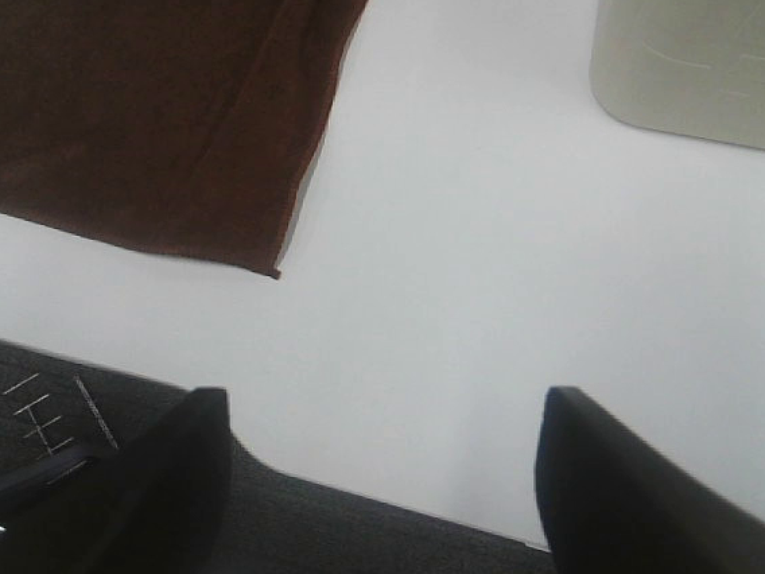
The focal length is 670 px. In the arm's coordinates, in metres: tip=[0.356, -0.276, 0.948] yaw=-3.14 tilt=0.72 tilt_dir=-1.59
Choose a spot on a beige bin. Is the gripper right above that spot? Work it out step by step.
Beige bin: at (705, 43)
Going straight down, the gripper lands at: (363, 486)
Gap right in the picture ≈ 0.148 m
Gap up in the picture ≈ 0.185 m
Picture right, in the arm's axes = (cos(yaw), sin(yaw)) = (cos(-3.14), sin(-3.14)) = (-1.000, -0.002)
Picture up, in the arm's axes = (-sin(yaw), cos(yaw)) = (0.002, -1.000)
Move = gap right × picture right + gap up × picture up = 0.148 × (-1.000, -0.002) + 0.185 × (0.002, -1.000) = (-0.148, -0.185) m
New position = tip + move = (0.356, -0.276) + (-0.148, -0.185) = (0.208, -0.461) m
Distance to move = √((-0.148)² + (-0.185)²) = 0.237 m
Lined up (within 0.02 m)? 0.237 ≥ 0.02, so no
